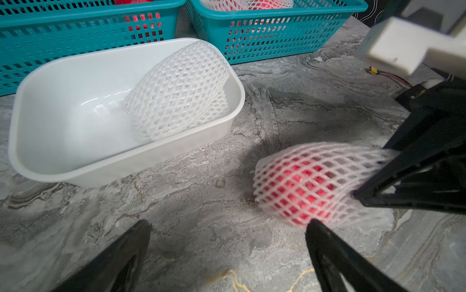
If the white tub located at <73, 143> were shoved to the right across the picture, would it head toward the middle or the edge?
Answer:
The middle
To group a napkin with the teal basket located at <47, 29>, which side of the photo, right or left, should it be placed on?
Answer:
Left
